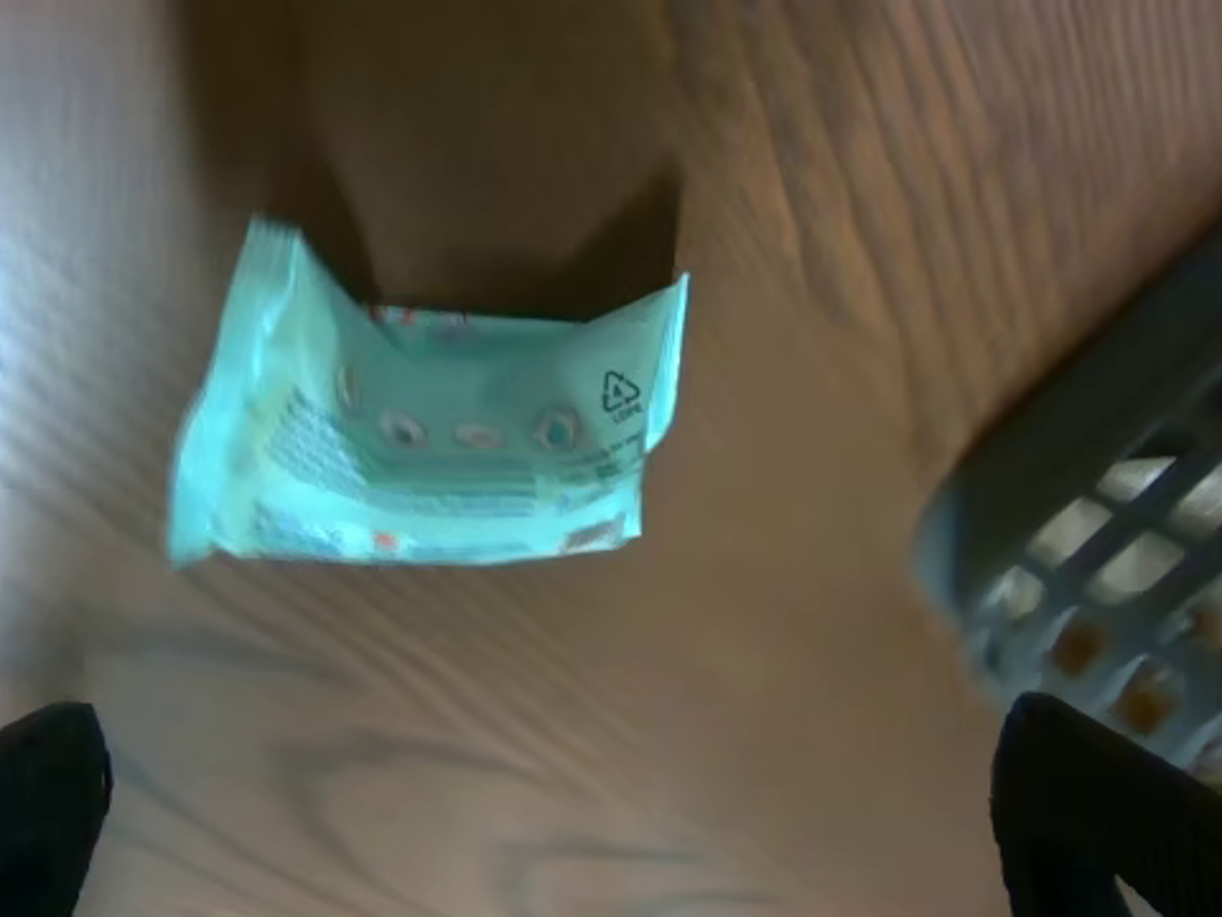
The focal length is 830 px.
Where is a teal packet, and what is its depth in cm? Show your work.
Location: (408, 436)
Edges: (205, 389), (651, 448)
Span in pixels = sqrt((651 - 205)^2 + (448 - 389)^2) = 450 px
Real span: about 10.0 cm
Distance = focal length * real span / span in pixels = 830 * 10.0 / 450 = 18.4 cm
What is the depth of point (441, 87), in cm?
18.2
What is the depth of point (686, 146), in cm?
20.9
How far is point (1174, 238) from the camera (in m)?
0.290
